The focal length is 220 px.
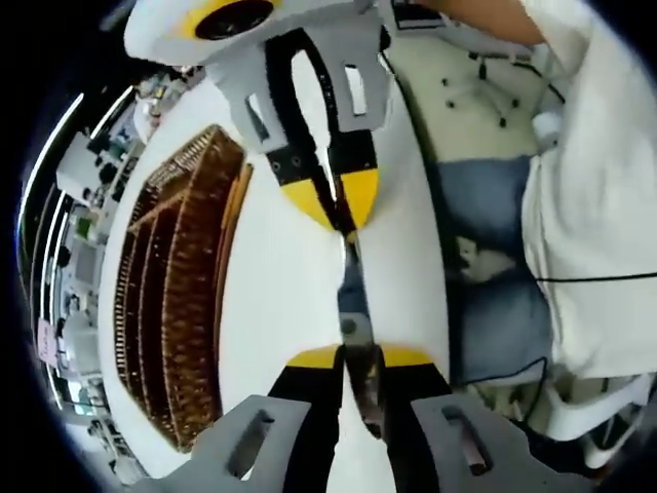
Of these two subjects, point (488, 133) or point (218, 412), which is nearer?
point (218, 412)

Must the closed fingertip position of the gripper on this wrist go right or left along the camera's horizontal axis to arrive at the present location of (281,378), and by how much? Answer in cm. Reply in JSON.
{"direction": "left", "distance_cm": 2.4}

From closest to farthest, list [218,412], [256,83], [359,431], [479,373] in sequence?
[256,83]
[359,431]
[218,412]
[479,373]

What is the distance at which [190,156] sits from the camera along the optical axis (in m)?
0.223

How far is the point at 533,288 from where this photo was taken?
0.246 meters

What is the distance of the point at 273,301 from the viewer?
0.153m

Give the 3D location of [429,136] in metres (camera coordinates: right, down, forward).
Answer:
(0.441, -0.642, 1.011)

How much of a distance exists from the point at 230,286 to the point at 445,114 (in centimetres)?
139.1

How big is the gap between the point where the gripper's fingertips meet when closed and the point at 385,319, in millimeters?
27

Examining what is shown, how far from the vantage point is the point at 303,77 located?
9.94 inches

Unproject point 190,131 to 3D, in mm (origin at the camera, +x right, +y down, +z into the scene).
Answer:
(-378, -288, 352)

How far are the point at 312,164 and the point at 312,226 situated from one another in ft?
0.189

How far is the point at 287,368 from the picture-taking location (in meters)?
0.080

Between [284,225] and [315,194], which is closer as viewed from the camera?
[315,194]

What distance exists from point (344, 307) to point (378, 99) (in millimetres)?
119

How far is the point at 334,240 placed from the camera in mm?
152

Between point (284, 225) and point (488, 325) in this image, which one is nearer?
point (284, 225)

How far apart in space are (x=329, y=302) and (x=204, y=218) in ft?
0.468

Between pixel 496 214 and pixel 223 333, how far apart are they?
428mm

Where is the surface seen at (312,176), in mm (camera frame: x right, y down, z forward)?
(-20, -42, 112)

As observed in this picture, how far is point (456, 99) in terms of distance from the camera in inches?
40.46

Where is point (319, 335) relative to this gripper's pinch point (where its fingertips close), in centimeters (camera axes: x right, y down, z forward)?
(-1.7, 0.4, 1.1)

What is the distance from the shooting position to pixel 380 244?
14.1 cm

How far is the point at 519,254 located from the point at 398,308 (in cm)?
33.7

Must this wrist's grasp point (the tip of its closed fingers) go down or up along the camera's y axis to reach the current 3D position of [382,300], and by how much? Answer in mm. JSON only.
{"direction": "up", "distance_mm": 22}

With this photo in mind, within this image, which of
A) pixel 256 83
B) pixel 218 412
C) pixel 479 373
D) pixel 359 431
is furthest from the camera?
pixel 479 373

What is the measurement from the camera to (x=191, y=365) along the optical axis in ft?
0.431
